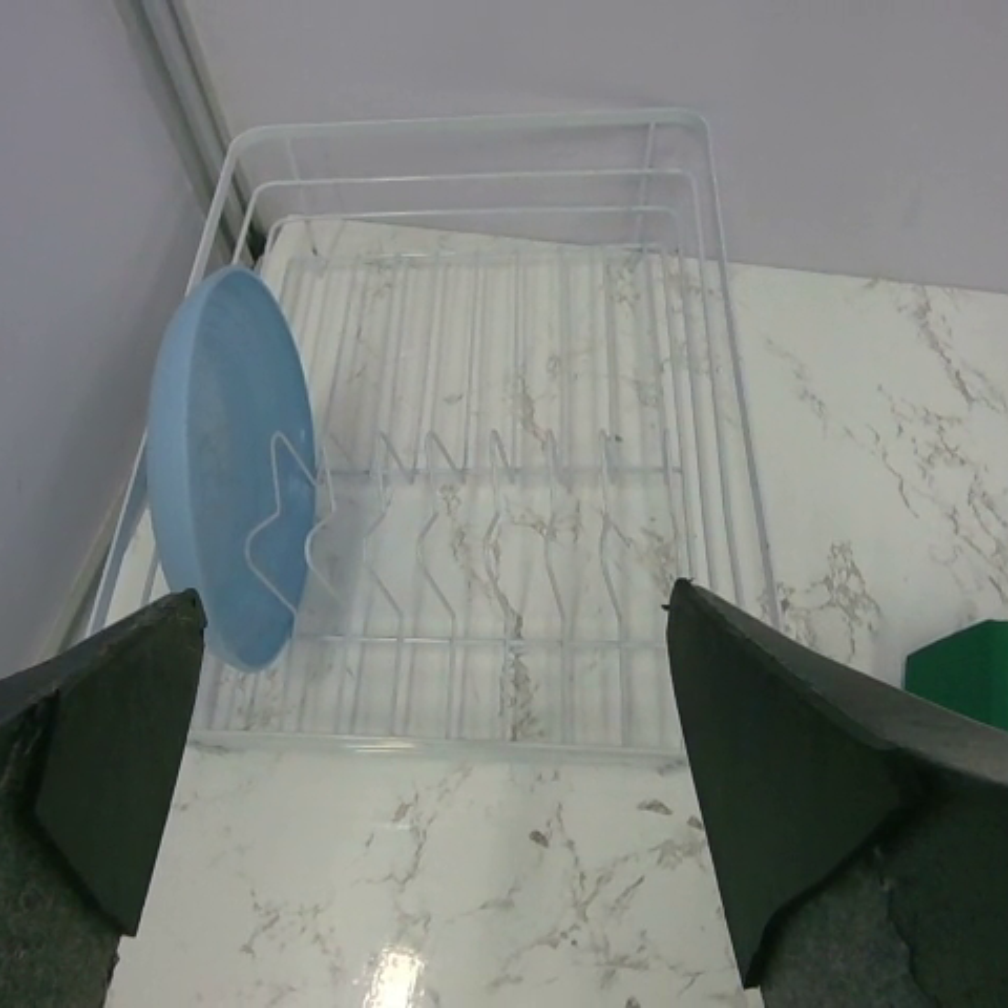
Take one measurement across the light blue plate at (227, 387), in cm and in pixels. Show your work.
Actual span ≈ 18.3 cm
Edges: (229, 269), (229, 662)
Span in the image = 662 - 269 = 393 px
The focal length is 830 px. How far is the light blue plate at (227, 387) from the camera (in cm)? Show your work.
Depth = focal length · actual span / span in the image = 830 · 18.3 / 393 = 38.6 cm
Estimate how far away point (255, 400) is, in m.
0.433
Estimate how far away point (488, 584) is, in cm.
49.2
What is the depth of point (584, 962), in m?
0.389
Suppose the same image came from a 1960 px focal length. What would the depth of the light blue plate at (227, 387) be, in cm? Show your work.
Depth = focal length · actual span / span in the image = 1960 · 18.3 / 393 = 91.3 cm
